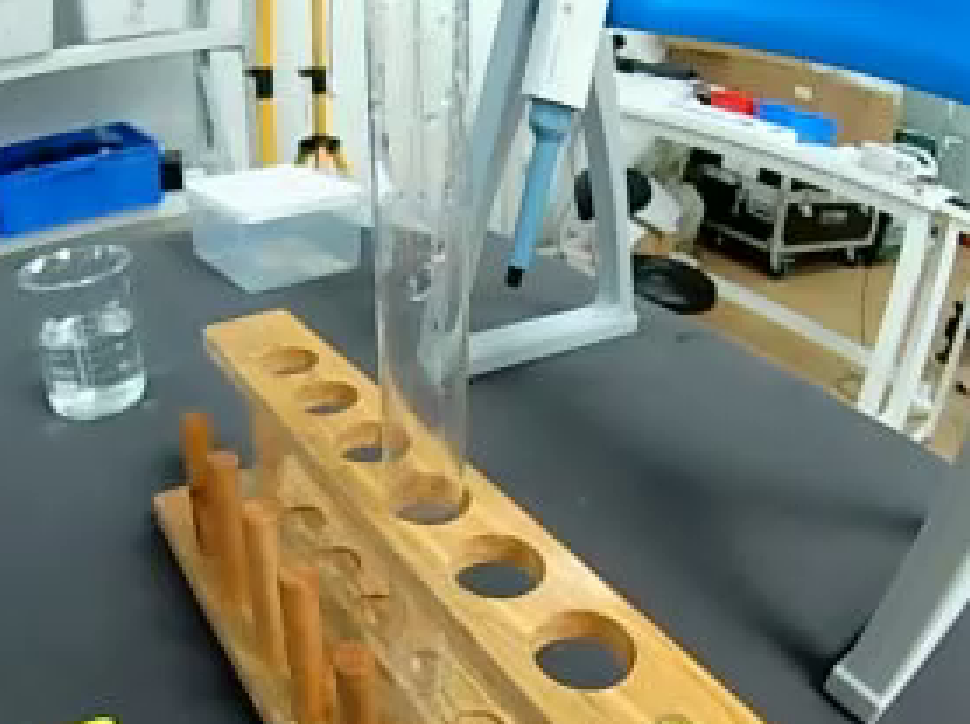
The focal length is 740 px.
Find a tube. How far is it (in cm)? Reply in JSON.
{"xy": [418, 8], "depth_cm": 11.4}
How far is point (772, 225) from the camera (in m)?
2.731
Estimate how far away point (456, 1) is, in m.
0.116
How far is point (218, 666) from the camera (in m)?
0.249
